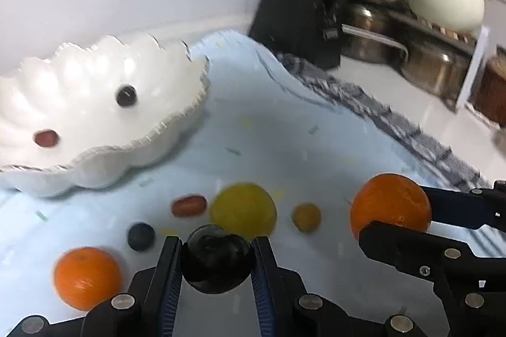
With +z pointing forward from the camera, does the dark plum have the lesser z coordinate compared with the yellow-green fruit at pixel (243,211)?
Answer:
yes
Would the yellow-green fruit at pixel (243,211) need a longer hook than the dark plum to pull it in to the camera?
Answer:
yes
